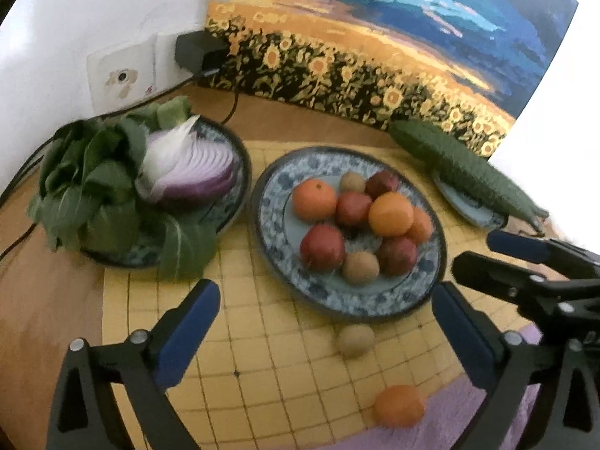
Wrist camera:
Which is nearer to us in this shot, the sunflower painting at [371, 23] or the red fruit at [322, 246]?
The closer one is the red fruit.
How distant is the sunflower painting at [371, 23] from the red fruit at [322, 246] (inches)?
Just about 10.8 in.
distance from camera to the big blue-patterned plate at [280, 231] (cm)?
About 19.4 cm from the camera.
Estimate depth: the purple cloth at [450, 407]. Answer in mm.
Close to 131 mm.
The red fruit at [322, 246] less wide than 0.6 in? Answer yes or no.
No.
